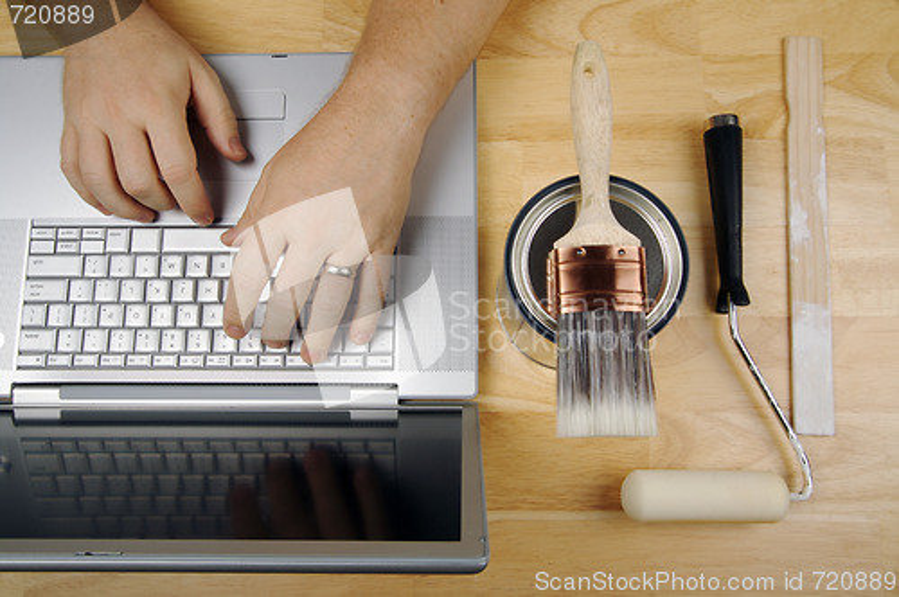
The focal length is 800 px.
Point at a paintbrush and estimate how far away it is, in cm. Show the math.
Location: (597, 286)
Endpoints: (587, 42), (608, 434)
Size in the image = √((608 − 587)² + (434 − 42)²) = 393 px
Real size ≈ 24.5 cm
Depth = focal length × real size ÷ size in the image = 800 × 24.5 ÷ 393 = 49.9 cm
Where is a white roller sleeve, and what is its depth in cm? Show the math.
Location: (705, 497)
Endpoints: (621, 495), (788, 497)
Size in the image = √((788 − 621)² + (497 − 495)²) = 167 px
Real size ≈ 11.6 cm
Depth = focal length × real size ÷ size in the image = 800 × 11.6 ÷ 167 = 55.6 cm
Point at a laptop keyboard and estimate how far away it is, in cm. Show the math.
Location: (155, 306)
Endpoints: (26, 285), (392, 349)
Size in the image = √((392 − 26)² + (349 − 285)²) = 372 px
Real size ≈ 26.3 cm
Depth = focal length × real size ÷ size in the image = 800 × 26.3 ÷ 372 = 56.6 cm
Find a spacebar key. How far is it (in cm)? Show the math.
Location: (193, 240)
Endpoints: (162, 240), (232, 249)
Size in the image = √((232 − 162)² + (249 − 240)²) = 71 px
Real size ≈ 5.1 cm
Depth = focal length × real size ÷ size in the image = 800 × 5.1 ÷ 71 = 57.5 cm
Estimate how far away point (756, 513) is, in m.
0.556
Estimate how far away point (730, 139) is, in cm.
59.1
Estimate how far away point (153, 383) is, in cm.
56.3
